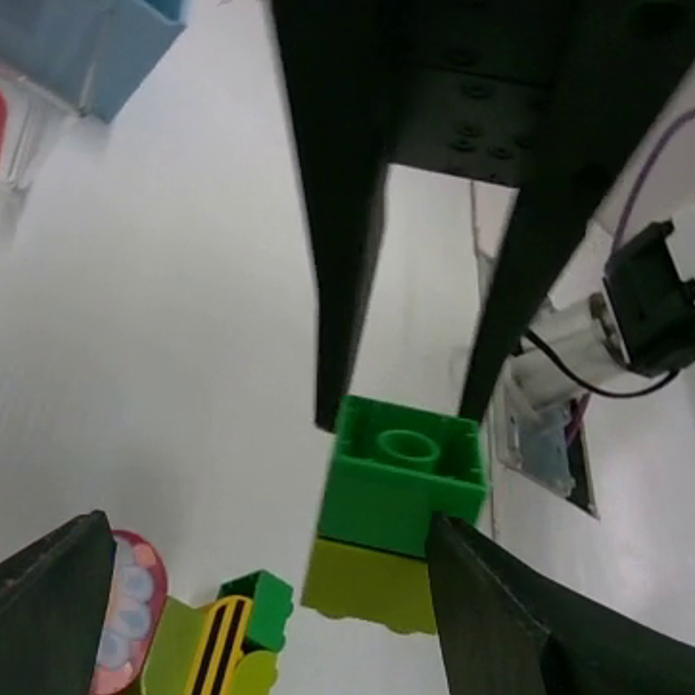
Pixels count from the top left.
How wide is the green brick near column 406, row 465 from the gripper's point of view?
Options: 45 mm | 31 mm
31 mm
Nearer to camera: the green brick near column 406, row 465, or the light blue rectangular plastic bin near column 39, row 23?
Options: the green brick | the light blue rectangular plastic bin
the green brick
